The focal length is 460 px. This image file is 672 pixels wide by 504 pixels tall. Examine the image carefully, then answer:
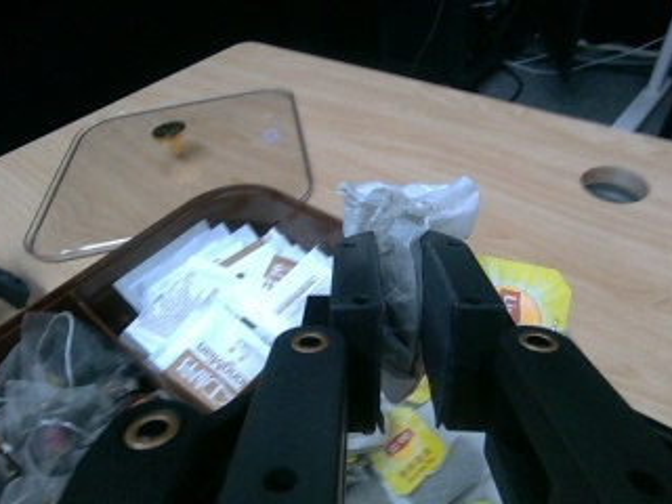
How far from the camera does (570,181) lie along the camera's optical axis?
1.193 feet

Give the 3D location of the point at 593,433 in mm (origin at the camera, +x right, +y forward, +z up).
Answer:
(30, 51, -21)

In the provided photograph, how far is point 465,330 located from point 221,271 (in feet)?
0.772

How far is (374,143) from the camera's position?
441 mm

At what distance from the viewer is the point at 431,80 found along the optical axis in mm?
1566

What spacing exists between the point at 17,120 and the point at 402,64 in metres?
1.123

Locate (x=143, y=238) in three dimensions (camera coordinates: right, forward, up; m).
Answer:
(-0.117, 0.283, 0.008)

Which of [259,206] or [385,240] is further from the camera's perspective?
[259,206]

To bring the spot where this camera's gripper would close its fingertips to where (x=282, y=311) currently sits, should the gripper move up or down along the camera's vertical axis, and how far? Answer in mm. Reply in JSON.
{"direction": "down", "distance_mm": 28}

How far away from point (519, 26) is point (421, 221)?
6.673 feet

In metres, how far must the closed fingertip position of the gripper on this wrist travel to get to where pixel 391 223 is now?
0.013

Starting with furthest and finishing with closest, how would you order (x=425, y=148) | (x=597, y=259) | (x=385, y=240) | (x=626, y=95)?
(x=626, y=95) → (x=425, y=148) → (x=597, y=259) → (x=385, y=240)

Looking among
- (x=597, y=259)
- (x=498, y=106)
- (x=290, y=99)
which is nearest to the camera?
(x=597, y=259)

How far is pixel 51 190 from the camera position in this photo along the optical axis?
451 mm

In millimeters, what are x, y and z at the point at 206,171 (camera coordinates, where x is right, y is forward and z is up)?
(-123, 442, 78)

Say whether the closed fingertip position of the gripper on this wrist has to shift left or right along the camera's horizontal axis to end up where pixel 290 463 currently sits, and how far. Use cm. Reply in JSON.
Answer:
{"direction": "left", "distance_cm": 1.8}

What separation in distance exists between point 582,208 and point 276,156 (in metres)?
0.274

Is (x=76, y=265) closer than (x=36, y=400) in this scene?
No

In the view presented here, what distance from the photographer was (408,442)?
0.645 ft

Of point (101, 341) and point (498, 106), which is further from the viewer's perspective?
point (498, 106)

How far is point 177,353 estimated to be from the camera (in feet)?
0.797

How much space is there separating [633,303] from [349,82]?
39.5 cm

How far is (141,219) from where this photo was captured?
40.0 cm

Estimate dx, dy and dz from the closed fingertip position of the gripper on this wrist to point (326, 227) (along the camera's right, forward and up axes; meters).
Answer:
(-0.018, 0.163, 0.021)

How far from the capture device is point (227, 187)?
30.5cm

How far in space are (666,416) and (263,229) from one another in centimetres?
26.0

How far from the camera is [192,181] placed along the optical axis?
43.2 cm
